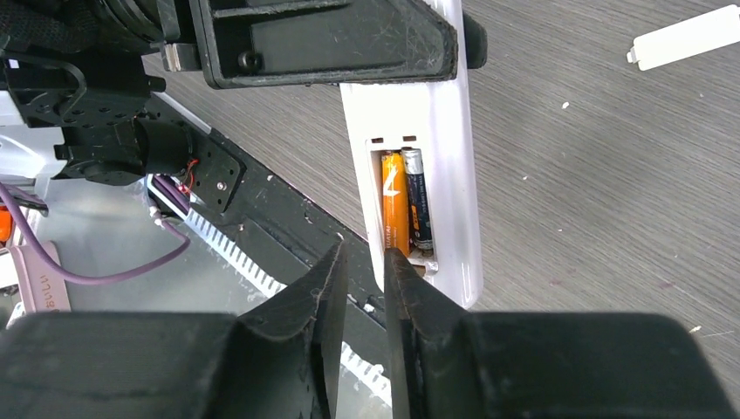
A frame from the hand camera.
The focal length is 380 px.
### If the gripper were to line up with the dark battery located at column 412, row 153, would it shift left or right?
right

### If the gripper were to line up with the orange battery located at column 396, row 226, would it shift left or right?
right

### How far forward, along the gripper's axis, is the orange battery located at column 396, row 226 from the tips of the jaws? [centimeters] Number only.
0.8

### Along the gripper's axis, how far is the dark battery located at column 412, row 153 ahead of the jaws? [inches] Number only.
0.9

